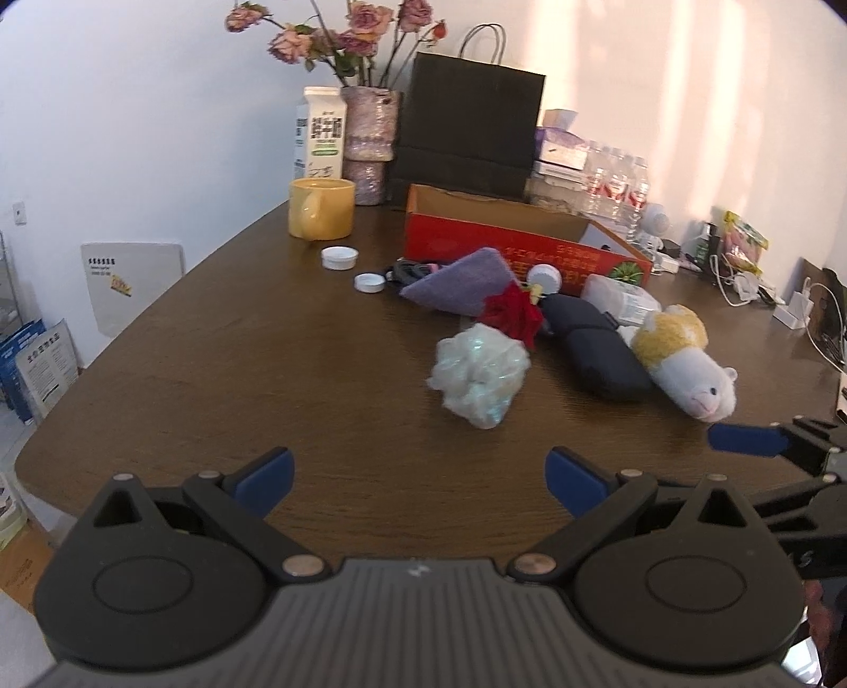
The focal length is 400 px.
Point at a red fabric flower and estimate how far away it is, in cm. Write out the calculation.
Pixel: (513, 315)
Edge pixels: (494, 295), (543, 323)
Apparent size = sqrt((543 - 494)**2 + (323 - 295)**2) = 56 px
Real size ~ 4.7 cm
Depth = focal length * real size / apparent size = 400 * 4.7 / 56 = 33.6 cm
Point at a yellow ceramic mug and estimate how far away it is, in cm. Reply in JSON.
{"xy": [320, 207], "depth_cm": 49.9}
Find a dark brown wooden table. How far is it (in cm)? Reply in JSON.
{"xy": [211, 339], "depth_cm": 29.8}
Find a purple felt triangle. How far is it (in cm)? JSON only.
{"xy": [460, 282], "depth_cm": 33.4}
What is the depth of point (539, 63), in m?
0.663
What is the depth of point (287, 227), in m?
0.570
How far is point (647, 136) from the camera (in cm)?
72.9
